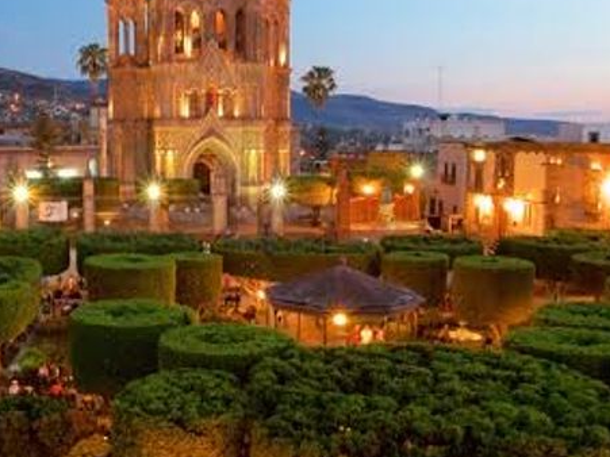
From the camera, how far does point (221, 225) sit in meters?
47.6

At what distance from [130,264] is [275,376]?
41.6ft

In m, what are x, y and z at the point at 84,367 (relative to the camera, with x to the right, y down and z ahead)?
(-5.98, 3.77, 22.45)

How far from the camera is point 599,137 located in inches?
2516

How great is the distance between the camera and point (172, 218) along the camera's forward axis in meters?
50.7

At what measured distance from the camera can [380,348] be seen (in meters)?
20.6

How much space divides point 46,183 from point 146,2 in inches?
751

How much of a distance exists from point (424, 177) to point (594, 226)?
2571cm

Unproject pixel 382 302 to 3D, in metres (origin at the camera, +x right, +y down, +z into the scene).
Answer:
(2.20, 2.23, 26.58)

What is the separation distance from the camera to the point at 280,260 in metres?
34.0

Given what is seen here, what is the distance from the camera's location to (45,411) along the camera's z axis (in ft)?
56.3

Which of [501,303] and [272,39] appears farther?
[272,39]

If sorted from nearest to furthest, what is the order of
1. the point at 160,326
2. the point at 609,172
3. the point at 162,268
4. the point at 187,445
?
1. the point at 187,445
2. the point at 160,326
3. the point at 162,268
4. the point at 609,172

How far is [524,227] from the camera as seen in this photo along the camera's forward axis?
2079 inches

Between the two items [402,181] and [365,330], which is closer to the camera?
[365,330]

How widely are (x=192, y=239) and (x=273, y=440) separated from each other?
22777 millimetres

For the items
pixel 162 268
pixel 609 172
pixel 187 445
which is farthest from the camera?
pixel 609 172

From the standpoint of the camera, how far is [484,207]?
188ft

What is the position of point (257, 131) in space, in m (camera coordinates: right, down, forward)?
(-3.83, -7.49, 66.46)

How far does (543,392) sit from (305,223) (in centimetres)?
3610

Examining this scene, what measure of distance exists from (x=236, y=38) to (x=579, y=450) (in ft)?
185

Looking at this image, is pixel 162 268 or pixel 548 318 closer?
pixel 548 318

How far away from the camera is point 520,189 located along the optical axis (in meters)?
53.2
